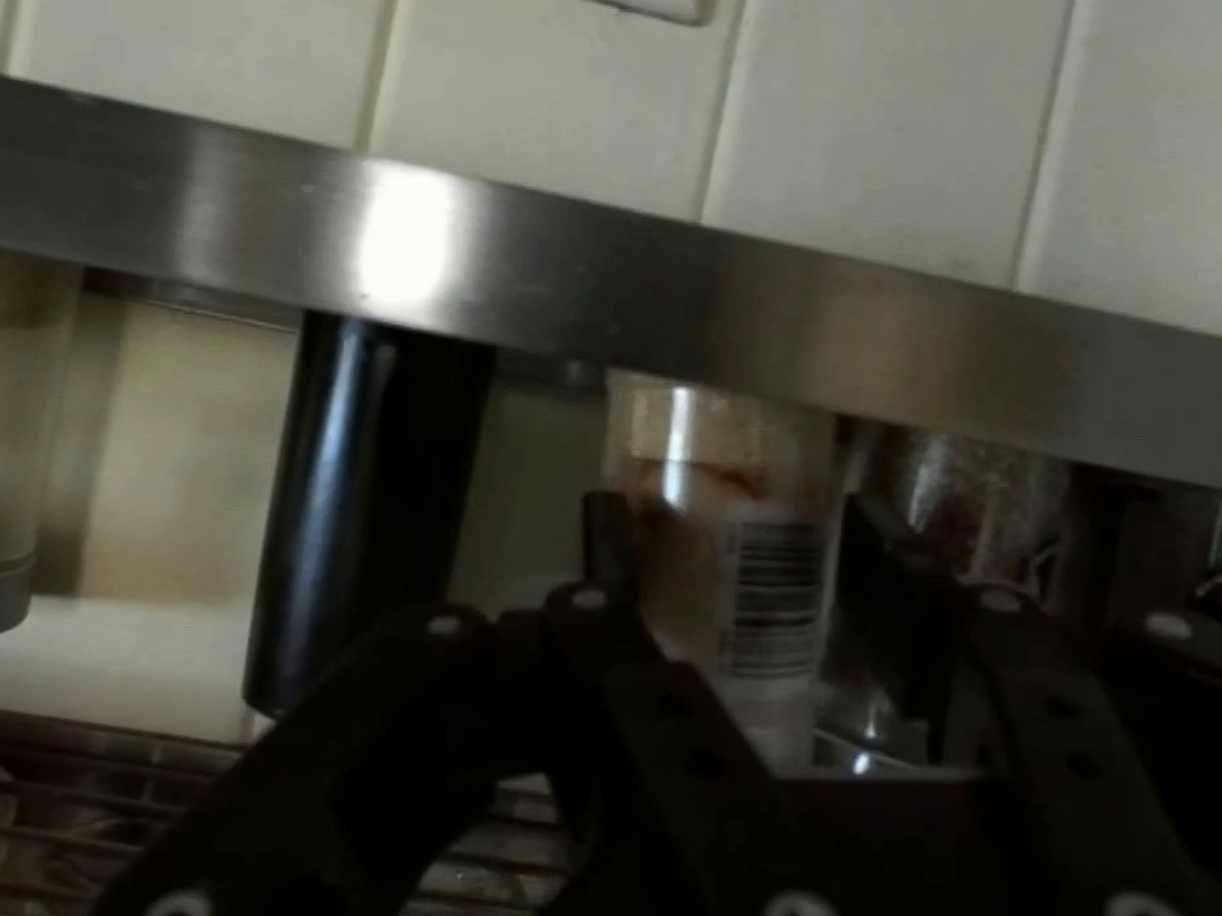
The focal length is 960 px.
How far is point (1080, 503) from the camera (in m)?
0.25
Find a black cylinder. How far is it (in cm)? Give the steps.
Pixel: (387, 381)
Endpoints: (271, 509), (456, 542)
Span in the image = sqrt((456 - 271)^2 + (542 - 509)^2) = 188 px
Real span ≈ 3.8 cm
Depth = focal length * real span / span in the image = 960 * 3.8 / 188 = 19.4 cm
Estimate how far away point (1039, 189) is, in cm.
24.7
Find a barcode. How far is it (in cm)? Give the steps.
Pixel: (777, 551)
Endpoints: (766, 677), (776, 524)
Span in the image = sqrt((776 - 766)^2 + (677 - 524)^2) = 153 px
Real span ≈ 2.7 cm
Depth = focal length * real span / span in the image = 960 * 2.7 / 153 = 16.9 cm
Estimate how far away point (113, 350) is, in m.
0.23
